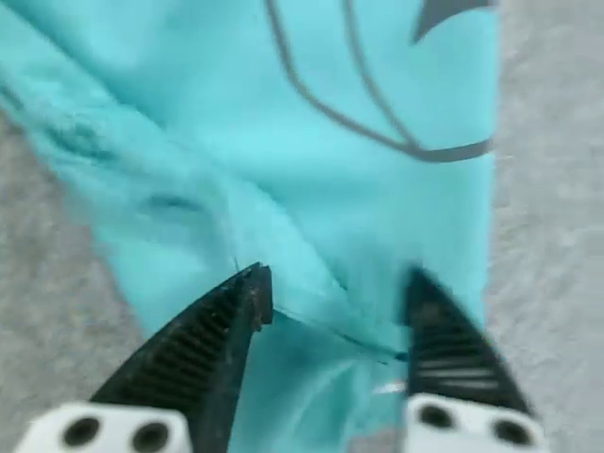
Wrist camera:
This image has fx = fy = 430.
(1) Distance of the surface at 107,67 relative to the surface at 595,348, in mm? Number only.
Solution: 238
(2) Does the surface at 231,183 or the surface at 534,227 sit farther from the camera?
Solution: surface at 534,227
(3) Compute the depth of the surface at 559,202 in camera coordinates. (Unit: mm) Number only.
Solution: 168
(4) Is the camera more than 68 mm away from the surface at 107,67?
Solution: yes
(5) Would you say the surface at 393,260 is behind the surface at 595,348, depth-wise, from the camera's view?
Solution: no
